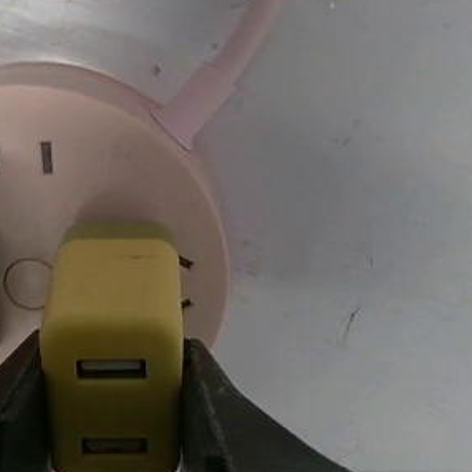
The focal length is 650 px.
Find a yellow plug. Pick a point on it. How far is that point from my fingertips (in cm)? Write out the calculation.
Where the fingertips would meet: pixel (122, 349), depth ≈ 14.9 cm
Yellow plug: pixel (111, 333), depth ≈ 12.1 cm
Ahead = object depth - fingertip depth = 12.1 - 14.9 = -2.8 cm
Right of the fingertips ≈ -0.1 cm
Down from the fingertips ≈ -0.6 cm
Total distance = sqrt(ahead^2 + right^2 + down^2) = sqrt((-2.8)^2 + (-0.1)^2 + (-0.6)^2) = 2.9 cm
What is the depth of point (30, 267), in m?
0.161
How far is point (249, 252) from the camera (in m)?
0.188
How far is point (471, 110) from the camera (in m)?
0.169
